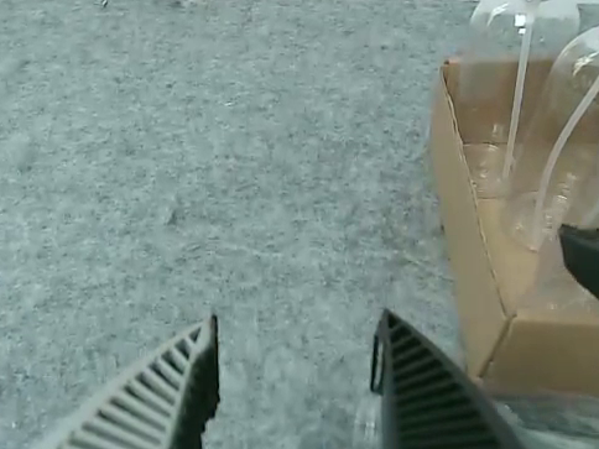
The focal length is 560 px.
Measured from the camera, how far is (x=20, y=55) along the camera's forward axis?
0.383 meters

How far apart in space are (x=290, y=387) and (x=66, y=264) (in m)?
0.122

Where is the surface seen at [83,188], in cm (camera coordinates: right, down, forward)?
(-11.2, -1.9, 28.8)

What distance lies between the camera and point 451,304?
0.763 ft

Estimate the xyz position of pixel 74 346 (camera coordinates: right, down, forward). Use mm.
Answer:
(-92, 50, 225)

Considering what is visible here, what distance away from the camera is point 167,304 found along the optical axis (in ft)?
0.777

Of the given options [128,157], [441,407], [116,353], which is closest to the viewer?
[441,407]

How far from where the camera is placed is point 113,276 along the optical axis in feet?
0.816

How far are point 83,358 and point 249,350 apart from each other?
2.66 inches

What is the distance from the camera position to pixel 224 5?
1.402 ft

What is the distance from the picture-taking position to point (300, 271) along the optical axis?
245 millimetres

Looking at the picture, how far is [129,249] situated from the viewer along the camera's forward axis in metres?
0.259

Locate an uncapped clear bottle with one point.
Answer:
[577, 445]

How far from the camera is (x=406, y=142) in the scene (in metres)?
0.310

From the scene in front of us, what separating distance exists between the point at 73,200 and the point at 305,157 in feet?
0.401

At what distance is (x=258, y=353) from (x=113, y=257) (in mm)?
87

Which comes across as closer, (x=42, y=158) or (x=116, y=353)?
(x=116, y=353)

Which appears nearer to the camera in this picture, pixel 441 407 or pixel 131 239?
pixel 441 407
